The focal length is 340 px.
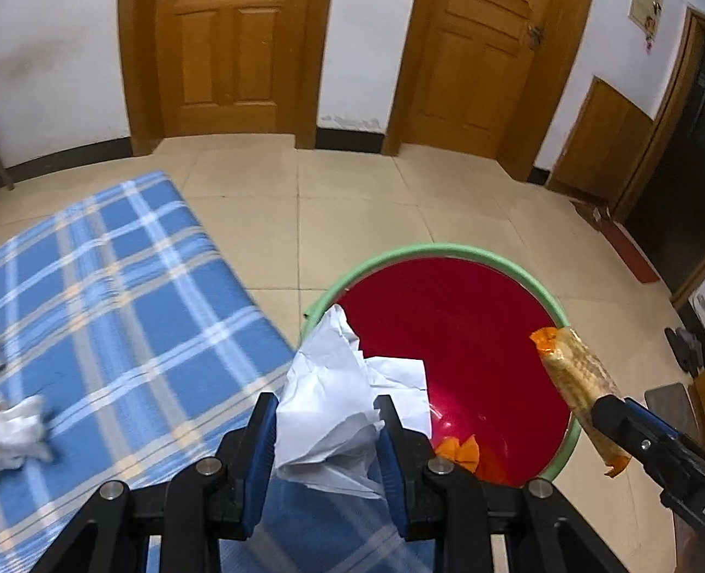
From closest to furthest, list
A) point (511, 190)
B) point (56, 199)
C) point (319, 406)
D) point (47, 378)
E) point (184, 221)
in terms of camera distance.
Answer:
point (319, 406) → point (47, 378) → point (184, 221) → point (56, 199) → point (511, 190)

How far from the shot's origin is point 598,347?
3.348 feet

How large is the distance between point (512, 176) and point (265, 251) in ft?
5.51

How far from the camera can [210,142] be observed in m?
1.57

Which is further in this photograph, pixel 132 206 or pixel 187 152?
pixel 187 152

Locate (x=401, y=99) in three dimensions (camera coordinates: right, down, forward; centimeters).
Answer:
(25.6, -93.8, 148.1)

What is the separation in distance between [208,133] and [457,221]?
1.41 meters

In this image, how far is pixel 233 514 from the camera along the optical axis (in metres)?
0.06

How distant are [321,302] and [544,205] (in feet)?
6.44

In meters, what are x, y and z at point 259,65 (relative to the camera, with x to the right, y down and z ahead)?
(-0.450, -1.158, 1.416)

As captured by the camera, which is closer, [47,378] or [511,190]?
[47,378]

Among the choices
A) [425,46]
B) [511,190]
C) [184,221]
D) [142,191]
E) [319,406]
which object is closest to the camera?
[319,406]

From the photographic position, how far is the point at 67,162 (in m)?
1.30

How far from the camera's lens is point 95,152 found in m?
1.34

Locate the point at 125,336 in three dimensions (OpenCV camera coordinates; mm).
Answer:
(-145, 29, 177)

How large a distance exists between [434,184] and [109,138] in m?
1.73

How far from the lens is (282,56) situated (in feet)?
4.55

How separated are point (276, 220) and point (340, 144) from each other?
27.65 inches

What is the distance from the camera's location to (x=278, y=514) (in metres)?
0.13

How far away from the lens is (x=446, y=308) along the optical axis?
359 millimetres

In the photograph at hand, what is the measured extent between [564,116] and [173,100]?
2238 millimetres

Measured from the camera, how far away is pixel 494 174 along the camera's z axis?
6.093 ft

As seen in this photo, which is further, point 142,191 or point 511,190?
point 511,190
